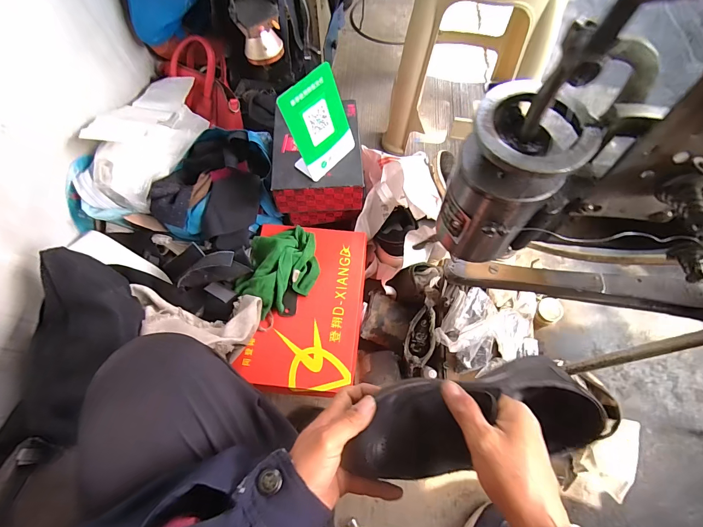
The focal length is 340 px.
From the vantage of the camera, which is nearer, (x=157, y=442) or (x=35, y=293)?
(x=157, y=442)

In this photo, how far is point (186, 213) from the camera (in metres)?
0.629

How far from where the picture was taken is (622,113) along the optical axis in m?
0.161

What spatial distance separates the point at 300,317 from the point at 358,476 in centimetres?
32.0

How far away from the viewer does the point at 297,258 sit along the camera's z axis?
635 mm

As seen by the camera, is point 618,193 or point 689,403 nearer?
point 618,193

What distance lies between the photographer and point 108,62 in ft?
2.214

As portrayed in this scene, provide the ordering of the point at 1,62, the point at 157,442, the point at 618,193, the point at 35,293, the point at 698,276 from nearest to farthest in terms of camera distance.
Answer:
1. the point at 618,193
2. the point at 698,276
3. the point at 157,442
4. the point at 1,62
5. the point at 35,293

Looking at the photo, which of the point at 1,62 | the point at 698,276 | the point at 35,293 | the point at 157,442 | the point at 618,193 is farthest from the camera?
the point at 35,293

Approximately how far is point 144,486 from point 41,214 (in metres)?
0.538

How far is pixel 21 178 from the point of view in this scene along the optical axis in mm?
561

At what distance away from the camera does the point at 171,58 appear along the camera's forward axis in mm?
753

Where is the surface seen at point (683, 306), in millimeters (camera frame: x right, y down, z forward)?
(306, 40, 315)

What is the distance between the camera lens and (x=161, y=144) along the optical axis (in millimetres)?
672

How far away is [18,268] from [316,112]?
53.6 centimetres

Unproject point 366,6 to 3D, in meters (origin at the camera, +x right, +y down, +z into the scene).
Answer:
(0.045, -0.783, 1.045)

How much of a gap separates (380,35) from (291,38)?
0.470m

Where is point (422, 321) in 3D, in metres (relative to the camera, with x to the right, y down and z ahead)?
(0.134, 0.110, 0.649)

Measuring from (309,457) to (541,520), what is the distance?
185 mm

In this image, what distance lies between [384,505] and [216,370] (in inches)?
18.26

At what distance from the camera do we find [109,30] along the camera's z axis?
66.4 centimetres

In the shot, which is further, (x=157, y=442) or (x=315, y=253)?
(x=315, y=253)

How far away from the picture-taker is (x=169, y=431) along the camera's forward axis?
12.08 inches
